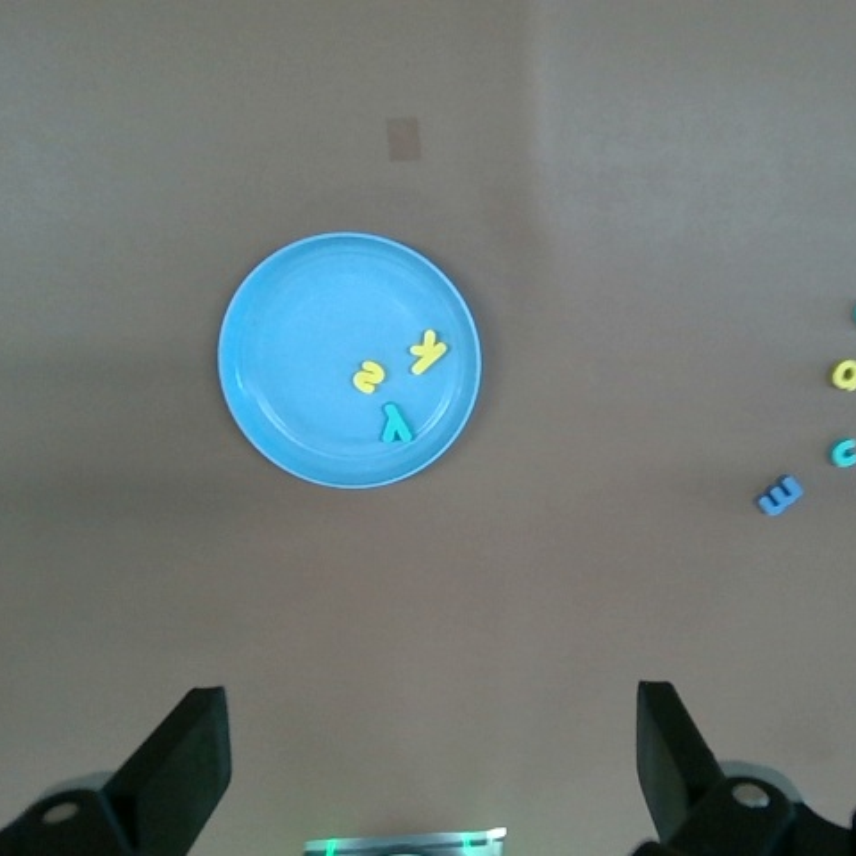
Operator: The blue plate located at (341, 302) less wide than 40 centimeters?
(a) Yes
(b) No
Robot: a
